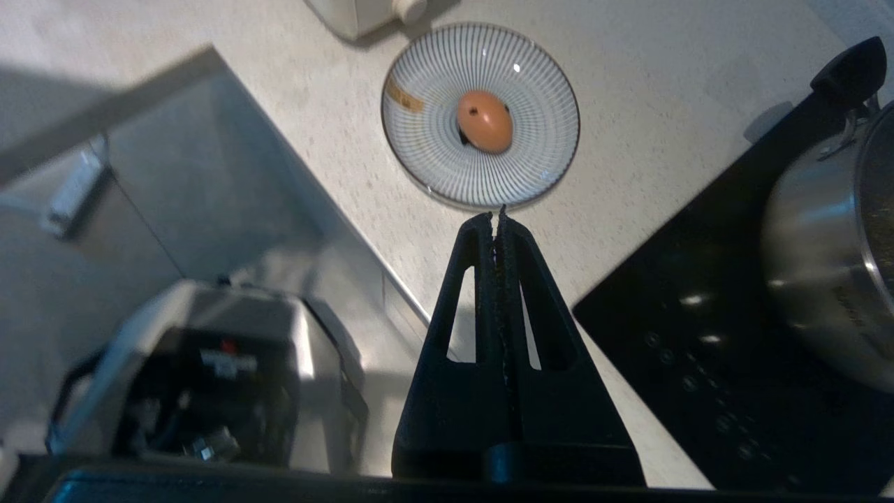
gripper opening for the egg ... 2 inches.
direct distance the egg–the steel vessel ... 11 inches.
